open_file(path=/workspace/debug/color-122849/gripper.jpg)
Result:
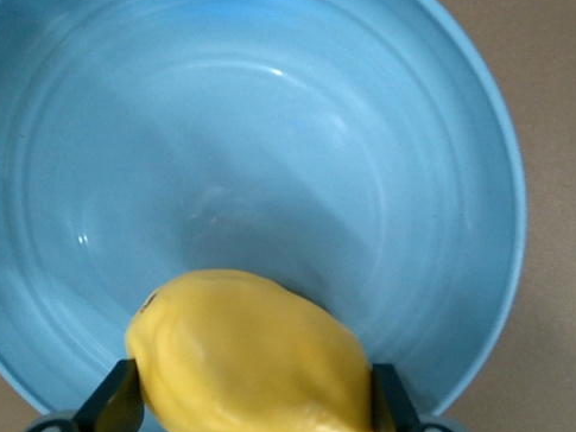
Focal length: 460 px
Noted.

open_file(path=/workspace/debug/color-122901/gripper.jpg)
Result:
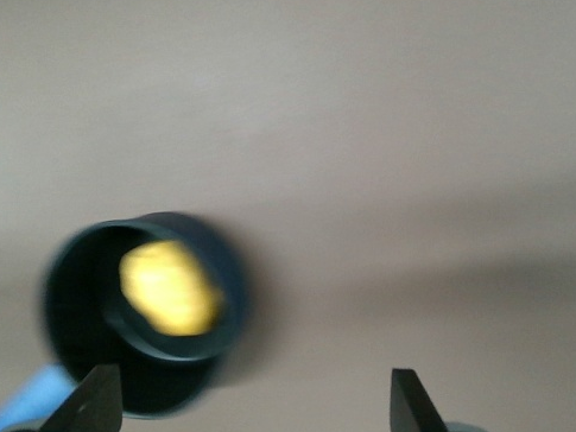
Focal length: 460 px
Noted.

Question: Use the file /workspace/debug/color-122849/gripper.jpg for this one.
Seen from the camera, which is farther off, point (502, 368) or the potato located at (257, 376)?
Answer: Probably point (502, 368).

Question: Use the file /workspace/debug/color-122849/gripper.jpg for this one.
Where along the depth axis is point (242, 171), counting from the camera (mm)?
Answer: Close to 160 millimeters.

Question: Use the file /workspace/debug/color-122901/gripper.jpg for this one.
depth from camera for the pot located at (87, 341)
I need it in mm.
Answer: I'd estimate 434 millimeters.

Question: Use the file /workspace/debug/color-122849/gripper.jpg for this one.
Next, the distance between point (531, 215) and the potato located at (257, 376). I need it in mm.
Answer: They're about 110 millimeters apart.

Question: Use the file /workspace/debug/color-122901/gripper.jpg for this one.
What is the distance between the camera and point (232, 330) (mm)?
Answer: 387 millimeters or so.

